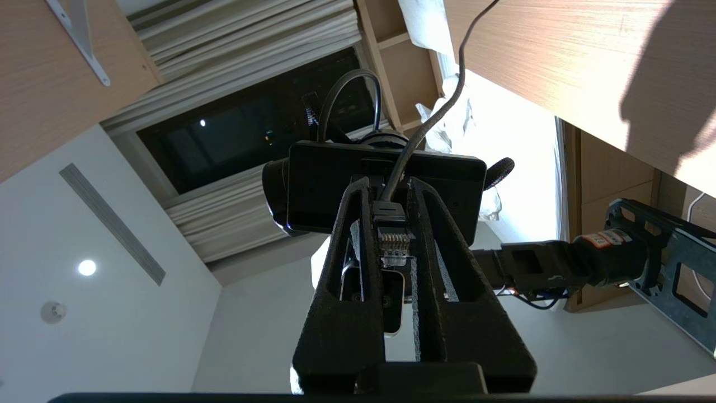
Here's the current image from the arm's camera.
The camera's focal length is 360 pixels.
I want to know how far the spot at <467, 116> is from the camera. (Unit: metres) Round it.
Answer:
~2.3 m
Depth comparison between the spot at <692, 198> and the spot at <469, 101>: which is farther?
Answer:
the spot at <469, 101>
Looking at this photo, what's the depth of the spot at <56, 80>? (Unit: metres) Round it.
Answer:
~0.7 m
Depth of the spot at <576, 117> from the viewer? (Unit: metres) Round it.
Answer:
~0.6 m
What distance is the spot at <227, 292> from the camera at? (Unit: metres) Round it.
Answer:
~3.0 m
